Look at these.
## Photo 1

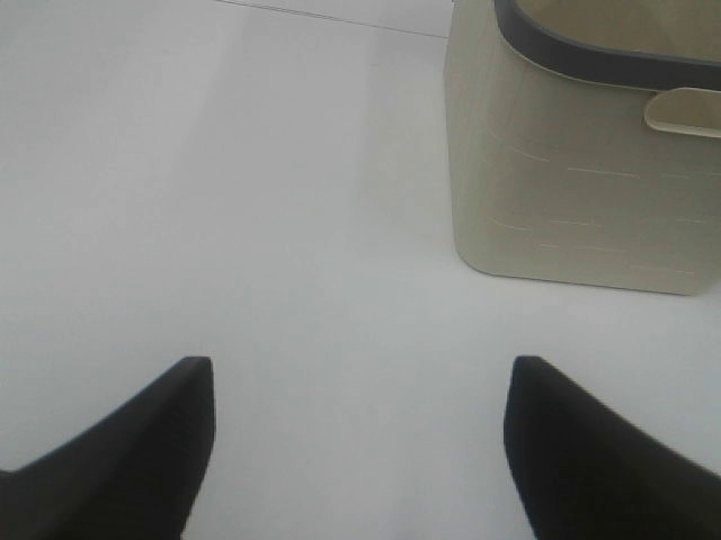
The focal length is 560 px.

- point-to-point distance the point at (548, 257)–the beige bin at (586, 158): 10.8 centimeters
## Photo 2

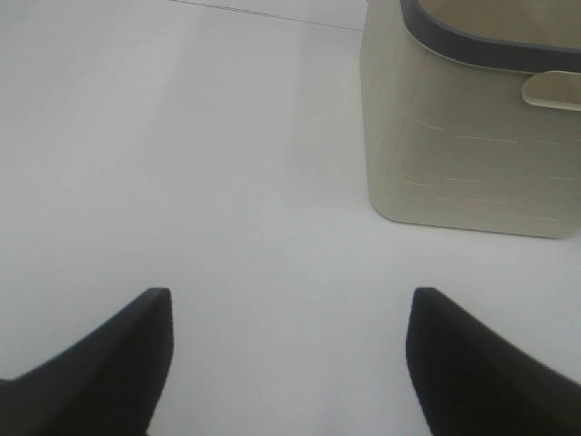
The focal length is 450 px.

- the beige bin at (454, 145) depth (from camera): 36.9 centimeters
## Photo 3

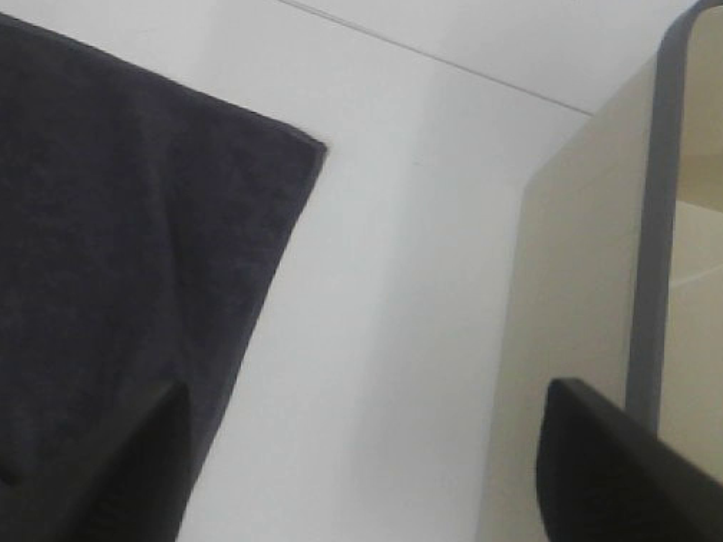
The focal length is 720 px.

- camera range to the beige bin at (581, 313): 37.1 centimeters
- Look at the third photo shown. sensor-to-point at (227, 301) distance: 46.7 centimeters
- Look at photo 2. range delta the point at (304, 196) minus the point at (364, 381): 11.6 centimeters
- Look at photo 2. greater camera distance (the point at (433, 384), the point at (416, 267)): the point at (416, 267)
